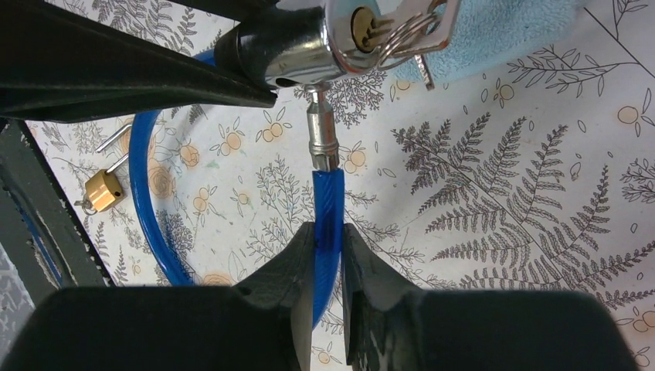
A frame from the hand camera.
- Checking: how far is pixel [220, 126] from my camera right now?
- Maybe 24.7 cm.
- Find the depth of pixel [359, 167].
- I'd say 21.4 cm.
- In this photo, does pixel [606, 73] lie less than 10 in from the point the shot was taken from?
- Yes
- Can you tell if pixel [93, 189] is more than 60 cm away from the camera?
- No
